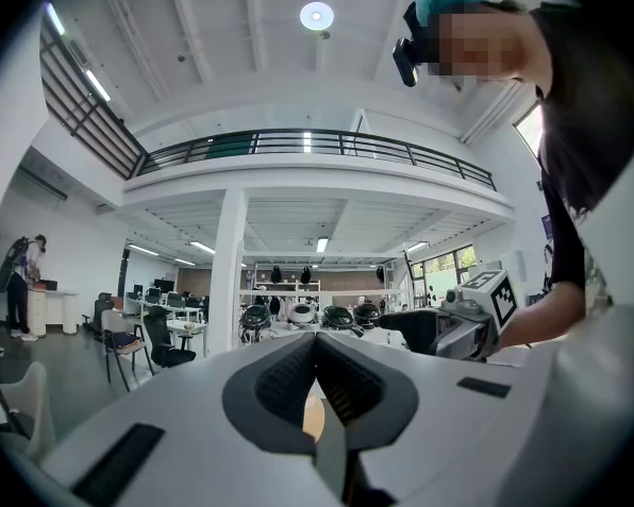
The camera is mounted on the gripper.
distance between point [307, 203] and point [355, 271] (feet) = 15.3
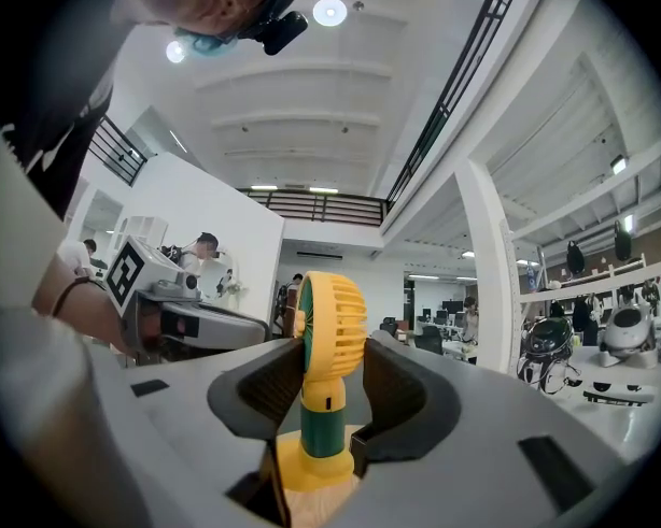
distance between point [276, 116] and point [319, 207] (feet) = 10.7
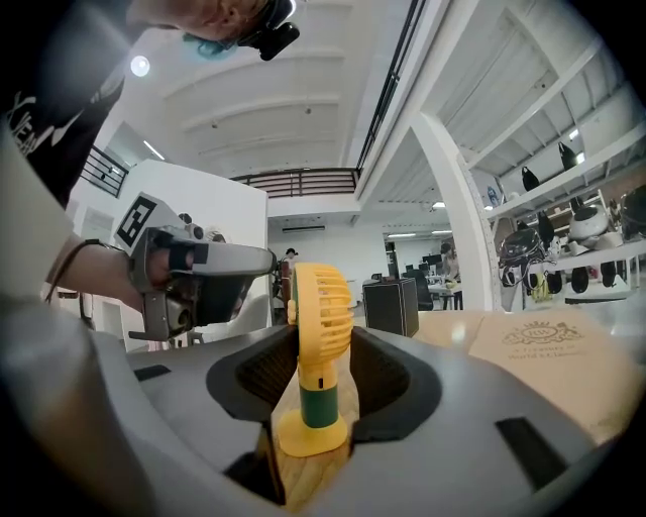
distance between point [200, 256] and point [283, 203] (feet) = 11.8
